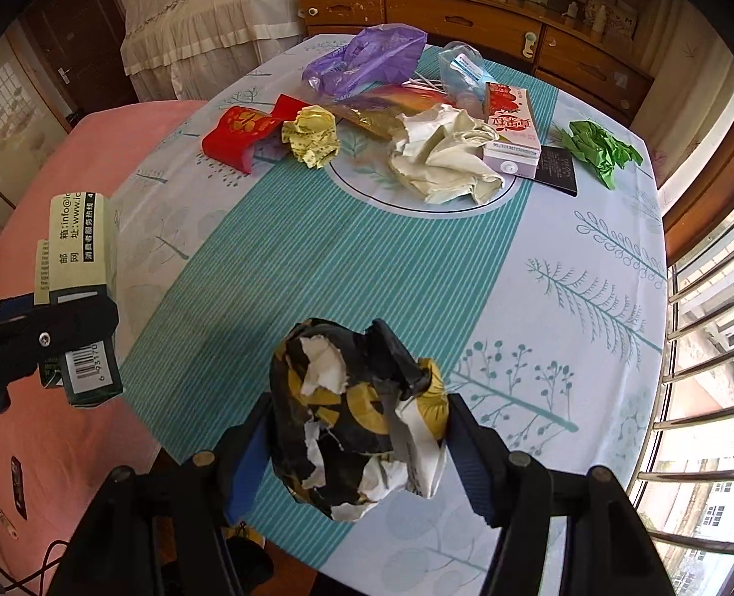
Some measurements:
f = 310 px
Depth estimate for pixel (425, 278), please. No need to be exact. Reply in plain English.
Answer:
The camera sees pixel (425, 278) at a depth of 21 cm.
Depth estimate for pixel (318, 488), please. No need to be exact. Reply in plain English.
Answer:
The camera sees pixel (318, 488) at a depth of 9 cm.
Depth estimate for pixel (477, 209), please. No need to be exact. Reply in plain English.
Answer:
The camera sees pixel (477, 209) at a depth of 24 cm.
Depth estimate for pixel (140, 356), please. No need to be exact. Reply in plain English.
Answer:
The camera sees pixel (140, 356) at a depth of 20 cm.
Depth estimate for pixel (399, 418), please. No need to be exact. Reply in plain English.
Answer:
The camera sees pixel (399, 418) at a depth of 9 cm.
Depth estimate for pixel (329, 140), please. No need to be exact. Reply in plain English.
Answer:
The camera sees pixel (329, 140) at a depth of 26 cm.
